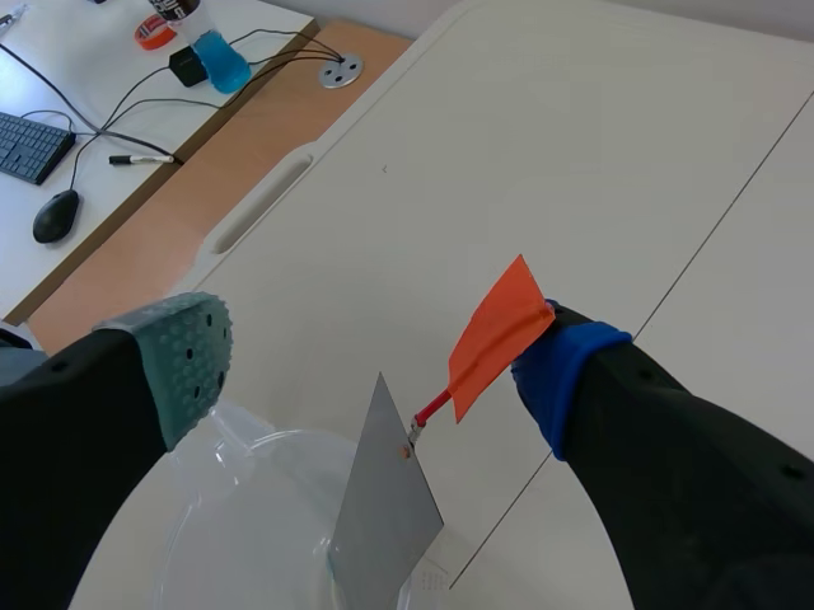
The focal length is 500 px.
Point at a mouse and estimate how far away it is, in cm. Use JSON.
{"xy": [55, 219], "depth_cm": 78.5}
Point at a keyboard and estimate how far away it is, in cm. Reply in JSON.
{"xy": [32, 146], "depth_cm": 92.2}
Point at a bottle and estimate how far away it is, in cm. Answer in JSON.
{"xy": [210, 45], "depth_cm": 79.8}
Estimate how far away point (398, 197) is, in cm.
34.1
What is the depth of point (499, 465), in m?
0.243
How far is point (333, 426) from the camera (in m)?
0.277
